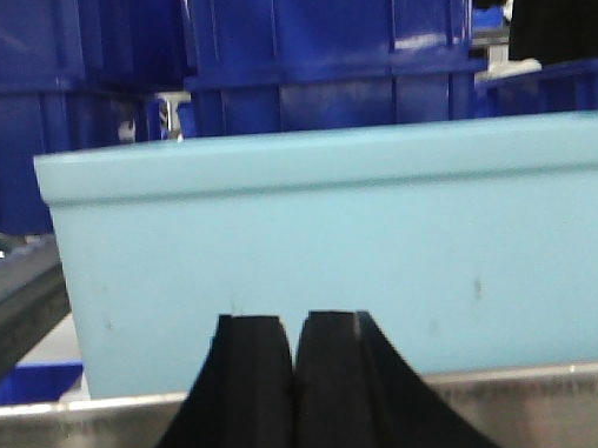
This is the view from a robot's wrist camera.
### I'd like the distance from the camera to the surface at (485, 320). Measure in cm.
25.5 centimeters.

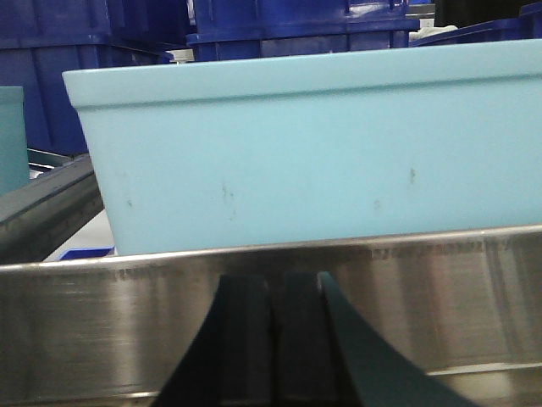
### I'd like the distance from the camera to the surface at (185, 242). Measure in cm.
23.1 centimeters.

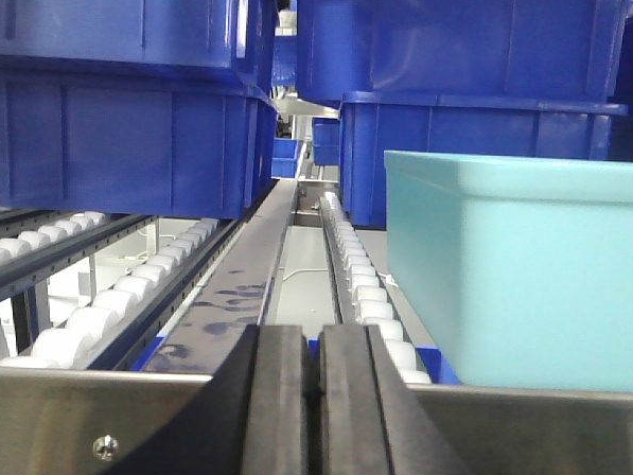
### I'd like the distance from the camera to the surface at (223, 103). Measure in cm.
63.6 centimeters.

